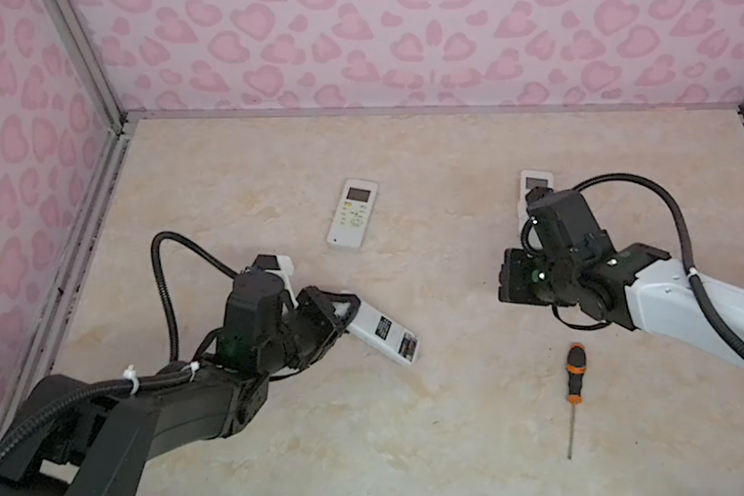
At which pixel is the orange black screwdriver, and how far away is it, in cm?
(575, 363), 91.4 cm
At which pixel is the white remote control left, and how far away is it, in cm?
(354, 211), 106.8 cm
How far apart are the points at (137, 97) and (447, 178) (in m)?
0.595
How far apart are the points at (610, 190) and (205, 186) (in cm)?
67.9
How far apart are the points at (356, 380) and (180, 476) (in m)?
0.247
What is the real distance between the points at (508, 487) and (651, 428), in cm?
20.6
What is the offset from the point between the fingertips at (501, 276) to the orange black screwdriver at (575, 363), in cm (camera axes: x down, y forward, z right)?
11.7, -0.9, 10.0
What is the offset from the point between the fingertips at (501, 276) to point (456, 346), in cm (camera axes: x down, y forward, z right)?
10.1, 1.7, -6.0
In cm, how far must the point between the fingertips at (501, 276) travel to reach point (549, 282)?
14.5
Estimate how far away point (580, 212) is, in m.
0.721
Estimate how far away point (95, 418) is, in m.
0.499
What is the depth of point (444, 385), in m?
0.905
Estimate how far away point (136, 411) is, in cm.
47.6
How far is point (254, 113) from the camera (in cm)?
124.5
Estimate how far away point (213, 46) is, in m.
1.147
